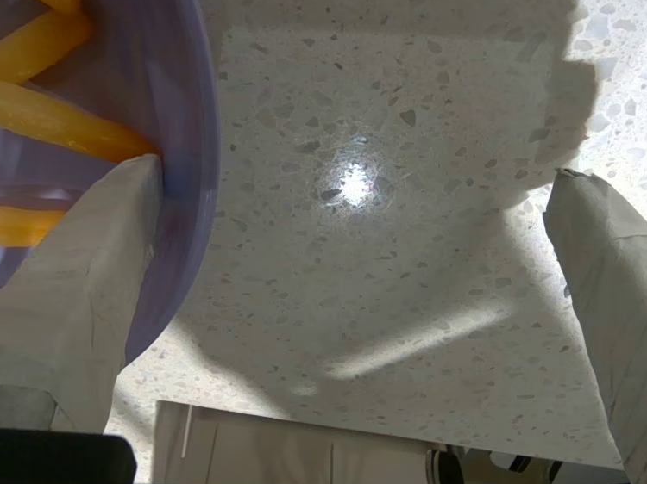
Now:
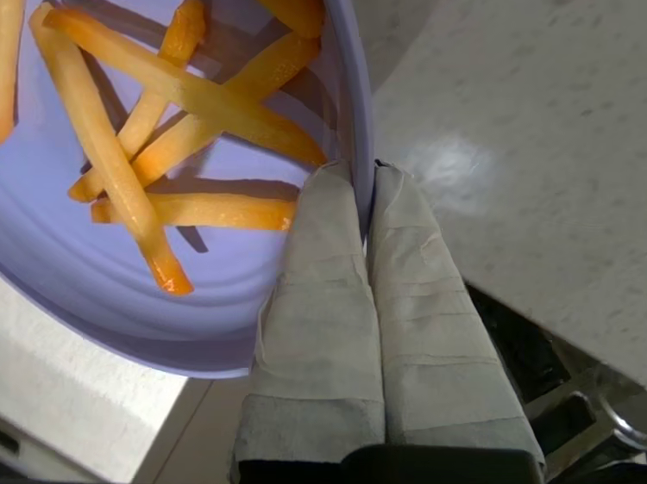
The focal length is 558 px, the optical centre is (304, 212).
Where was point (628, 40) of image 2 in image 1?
[413, 209]
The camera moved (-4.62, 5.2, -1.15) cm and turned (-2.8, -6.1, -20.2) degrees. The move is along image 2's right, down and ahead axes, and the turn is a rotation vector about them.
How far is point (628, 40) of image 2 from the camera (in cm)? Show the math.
Same point in image 1: (413, 209)
Lens distortion: small
Without the rotation = (413, 209) rotated by (2.8, 6.1, 20.2) degrees = (474, 231)
Disparity in y = 231 - 40 = 191 px
Pixels from centre = 231 - 212 = 19 px
Depth = (focal length * move down - pixels from centre * move ahead) / disparity = (558 * 5.2 - 19 * (-1.15)) / 191 = (2901.6 - (-21.85)) / 191 = 2923.45 / 191 = 15.3 cm
